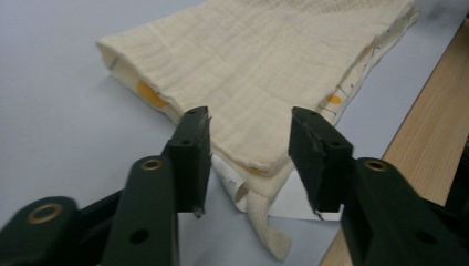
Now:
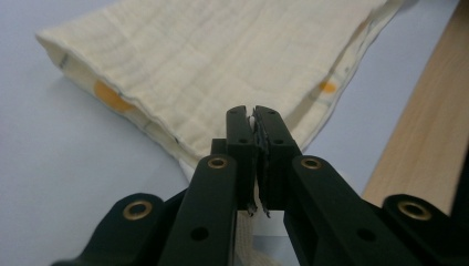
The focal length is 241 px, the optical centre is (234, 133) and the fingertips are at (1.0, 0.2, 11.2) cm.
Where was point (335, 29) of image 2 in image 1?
[343, 51]
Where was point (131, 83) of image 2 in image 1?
[167, 84]
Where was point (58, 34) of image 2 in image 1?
[113, 41]
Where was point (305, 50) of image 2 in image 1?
[316, 68]
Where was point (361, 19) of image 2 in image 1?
[365, 44]
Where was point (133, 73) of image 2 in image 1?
[169, 75]
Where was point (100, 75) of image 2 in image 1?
[143, 76]
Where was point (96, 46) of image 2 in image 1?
[142, 52]
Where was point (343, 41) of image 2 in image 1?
[349, 62]
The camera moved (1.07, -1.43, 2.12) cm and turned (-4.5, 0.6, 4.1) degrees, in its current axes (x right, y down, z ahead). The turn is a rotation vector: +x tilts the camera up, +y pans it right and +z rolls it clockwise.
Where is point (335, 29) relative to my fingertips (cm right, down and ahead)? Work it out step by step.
In image 1: (343, 51)
Lens distortion: small
Corrected for the turn = (343, 51) rotated by (4.5, -0.6, -4.1) degrees = (336, 22)
Disparity in y = 22 - 29 = -7 px, too small to triangulate
Depth: about 19.1 cm
Right of the camera = (x - centre x) * depth / focal length = (335 - 234) * 19.1 / 241 = 8.0 cm
Down from the camera = (y - centre y) * depth / focal length = (29 - 133) * 19.1 / 241 = -8.2 cm
Offset = (right, down, depth) - fingertips = (8.0, -8.2, 19.1) - (1.0, 0.2, 11.2) = (7.0, -8.4, 7.9) cm
Between the fingers? no
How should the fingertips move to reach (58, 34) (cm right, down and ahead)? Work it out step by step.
In image 1: (113, 41)
Lens distortion: small
Corrected for the turn = (113, 41) rotated by (4.5, -0.6, -4.1) degrees = (99, 28)
Disparity in x = 99 - 58 = 41 px
Pixels from centre = 99 - 234 = -135 px
Depth = (focal length * move right - pixels from centre * move ahead) / disparity = (241 * 1.07 - (-135) * 2.12) / 41 = (257.87 - (-286.2)) / 41 = 544.07 / 41 = 13.3 cm
Right of the camera: about -9.9 cm
Down from the camera: about -5.5 cm
Offset = (right, down, depth) - fingertips = (-9.9, -5.5, 13.3) - (1.0, 0.2, 11.2) = (-10.9, -5.7, 2.1) cm
Between the fingers? no
